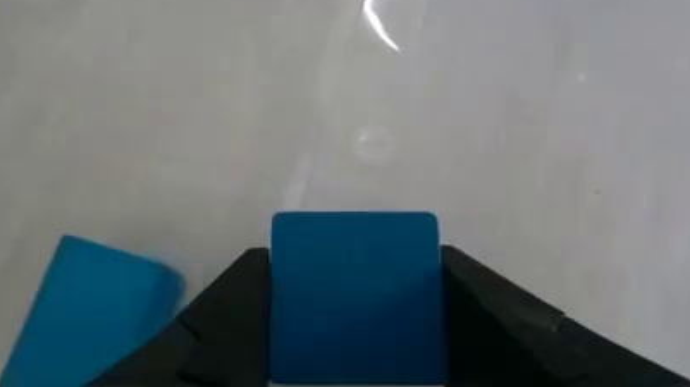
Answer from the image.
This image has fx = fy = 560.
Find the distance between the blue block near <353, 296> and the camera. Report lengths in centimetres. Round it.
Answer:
Close to 9 centimetres.
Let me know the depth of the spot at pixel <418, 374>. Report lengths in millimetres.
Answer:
The camera is 93 millimetres from the spot at pixel <418, 374>.
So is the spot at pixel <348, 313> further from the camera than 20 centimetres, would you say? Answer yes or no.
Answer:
no
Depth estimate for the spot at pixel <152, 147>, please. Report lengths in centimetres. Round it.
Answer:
The camera is 12 centimetres from the spot at pixel <152, 147>.
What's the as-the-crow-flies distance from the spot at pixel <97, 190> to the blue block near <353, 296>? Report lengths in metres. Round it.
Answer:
Looks like 0.06 metres.
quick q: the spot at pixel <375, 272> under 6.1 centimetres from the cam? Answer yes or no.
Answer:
no
